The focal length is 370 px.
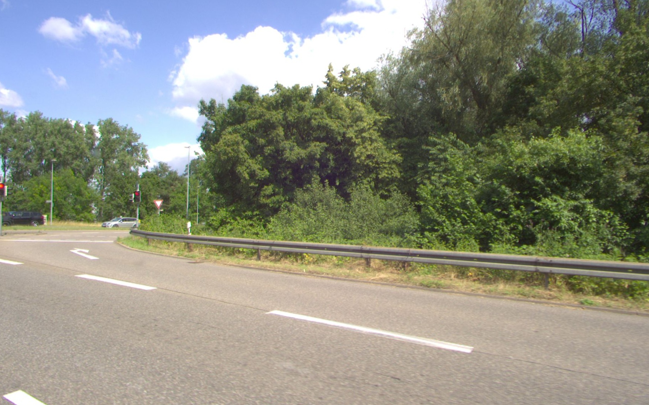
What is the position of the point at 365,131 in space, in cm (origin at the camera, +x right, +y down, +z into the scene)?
(277, -462, 2501)

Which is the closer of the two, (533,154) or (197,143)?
(533,154)

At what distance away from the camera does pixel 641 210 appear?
10.5 metres

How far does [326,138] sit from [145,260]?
15.4m

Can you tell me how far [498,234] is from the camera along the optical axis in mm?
11117

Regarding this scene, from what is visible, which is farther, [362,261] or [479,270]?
[362,261]

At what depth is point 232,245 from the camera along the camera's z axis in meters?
12.5

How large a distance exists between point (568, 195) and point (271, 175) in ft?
57.1

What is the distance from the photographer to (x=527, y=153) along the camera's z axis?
37.7 feet

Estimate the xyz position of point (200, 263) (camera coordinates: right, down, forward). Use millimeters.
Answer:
(-4038, 1906, 12039)

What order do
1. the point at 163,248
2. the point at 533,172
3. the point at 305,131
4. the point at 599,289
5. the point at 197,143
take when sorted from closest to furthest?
the point at 599,289
the point at 533,172
the point at 163,248
the point at 305,131
the point at 197,143

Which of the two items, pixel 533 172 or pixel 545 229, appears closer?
pixel 545 229

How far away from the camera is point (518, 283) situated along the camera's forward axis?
27.4 feet

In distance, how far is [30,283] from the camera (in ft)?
25.3

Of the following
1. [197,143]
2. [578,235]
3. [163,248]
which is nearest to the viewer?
[578,235]

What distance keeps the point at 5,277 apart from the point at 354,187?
1955 centimetres

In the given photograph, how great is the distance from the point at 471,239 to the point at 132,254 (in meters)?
12.2

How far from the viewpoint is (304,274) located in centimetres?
999

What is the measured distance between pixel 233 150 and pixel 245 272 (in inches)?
526

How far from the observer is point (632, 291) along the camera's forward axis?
288 inches

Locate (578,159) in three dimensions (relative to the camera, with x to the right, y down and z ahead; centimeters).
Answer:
(716, -118, 1047)

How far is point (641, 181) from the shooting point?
10282 millimetres

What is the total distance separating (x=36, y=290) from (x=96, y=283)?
103cm
